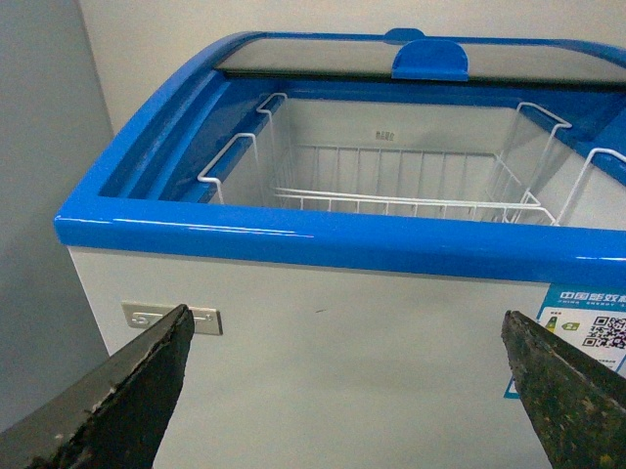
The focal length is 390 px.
gripper has to go right for the label at (587,331)? yes
Before grasping, in my camera's picture, do I need to go up or down to point straight at the label at (587,331)? I'd say down.
Distance from the jaw tips to the label at (587,331) along the approach axis? Roughly 10.3 centimetres ahead of the tips.
